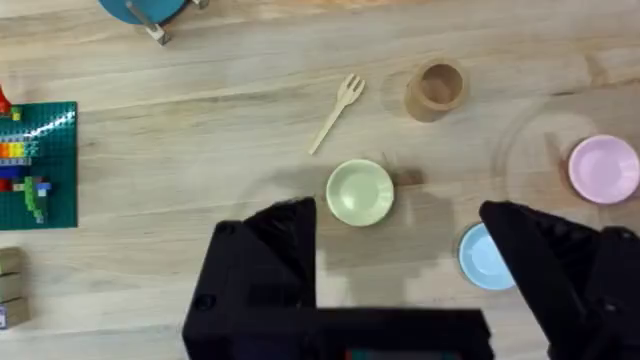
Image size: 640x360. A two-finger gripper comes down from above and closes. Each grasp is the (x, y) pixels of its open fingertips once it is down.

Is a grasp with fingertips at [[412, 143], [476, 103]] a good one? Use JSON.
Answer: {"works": false, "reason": "slips"}

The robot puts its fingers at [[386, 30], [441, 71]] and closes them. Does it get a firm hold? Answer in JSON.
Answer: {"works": false, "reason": "finger_hits_object"}

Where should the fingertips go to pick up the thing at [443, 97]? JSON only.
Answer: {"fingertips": [[407, 69], [460, 114]]}

